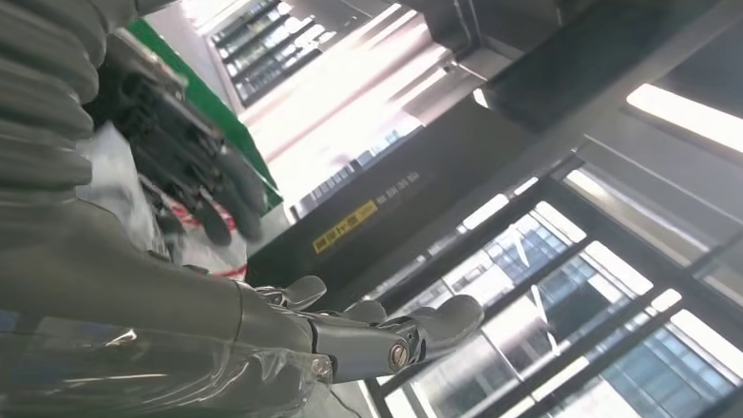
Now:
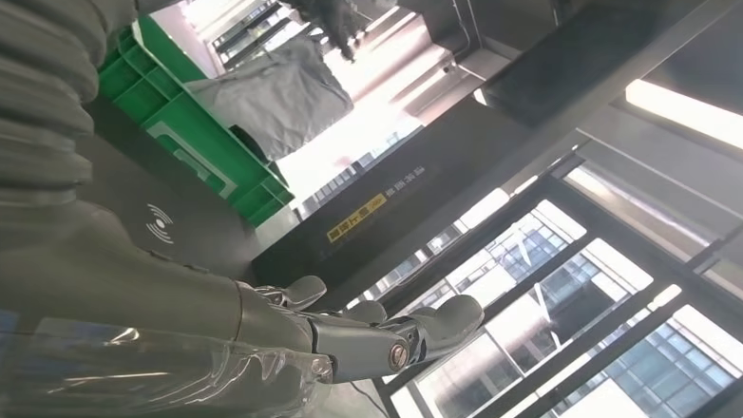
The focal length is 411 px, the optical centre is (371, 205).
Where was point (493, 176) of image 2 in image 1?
[496, 182]
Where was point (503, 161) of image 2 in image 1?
[504, 168]
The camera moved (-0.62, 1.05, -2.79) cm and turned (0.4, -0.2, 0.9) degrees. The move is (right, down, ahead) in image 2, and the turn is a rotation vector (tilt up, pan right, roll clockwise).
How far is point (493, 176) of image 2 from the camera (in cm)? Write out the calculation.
In image 1: (496, 182)
Lens distortion: small
Without the rotation = (496, 182) rotated by (-0.4, 0.2, -0.9) degrees = (497, 183)
Disparity in y = 183 - 176 = 7 px, too small to triangulate
Depth by eye ≈ 49.3 cm
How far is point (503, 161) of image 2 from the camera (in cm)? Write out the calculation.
In image 1: (504, 168)
Lens distortion: small
Without the rotation = (504, 168) rotated by (-0.4, 0.2, -0.9) degrees = (505, 169)
Disparity in y = 169 - 161 = 8 px, too small to triangulate
Depth by eye ≈ 48.8 cm
